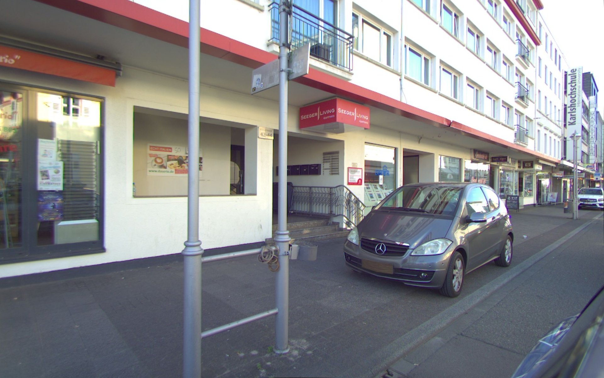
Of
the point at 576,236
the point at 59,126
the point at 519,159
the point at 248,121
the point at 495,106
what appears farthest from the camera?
the point at 519,159

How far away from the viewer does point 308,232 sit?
325 inches

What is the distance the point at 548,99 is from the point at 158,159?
34612mm

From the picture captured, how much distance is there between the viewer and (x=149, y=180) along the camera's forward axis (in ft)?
24.1

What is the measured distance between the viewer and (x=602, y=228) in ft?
39.3

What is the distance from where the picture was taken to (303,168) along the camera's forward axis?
33.2ft

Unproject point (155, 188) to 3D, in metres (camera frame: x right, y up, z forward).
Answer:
(-3.39, -0.08, 7.45)

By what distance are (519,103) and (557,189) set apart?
14797 millimetres

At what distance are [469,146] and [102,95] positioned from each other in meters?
15.8

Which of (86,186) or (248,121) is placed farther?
(248,121)

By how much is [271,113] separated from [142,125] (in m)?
3.01

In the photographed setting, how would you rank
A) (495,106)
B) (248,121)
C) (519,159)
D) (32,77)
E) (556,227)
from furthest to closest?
(519,159) → (495,106) → (556,227) → (248,121) → (32,77)

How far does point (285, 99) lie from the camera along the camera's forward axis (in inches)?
109

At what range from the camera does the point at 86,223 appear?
4.96 metres

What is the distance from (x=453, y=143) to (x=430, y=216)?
11.1 meters

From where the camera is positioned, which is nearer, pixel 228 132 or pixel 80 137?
pixel 80 137

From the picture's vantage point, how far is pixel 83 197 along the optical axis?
4.97 meters

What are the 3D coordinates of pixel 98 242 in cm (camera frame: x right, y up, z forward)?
(-317, -87, 497)

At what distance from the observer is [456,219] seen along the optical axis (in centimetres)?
450

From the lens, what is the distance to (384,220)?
497 cm

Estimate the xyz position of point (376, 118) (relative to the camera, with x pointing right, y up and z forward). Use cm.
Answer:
(234, 192, 929)

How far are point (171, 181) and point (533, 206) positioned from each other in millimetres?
25716

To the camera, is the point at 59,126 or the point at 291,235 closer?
the point at 59,126
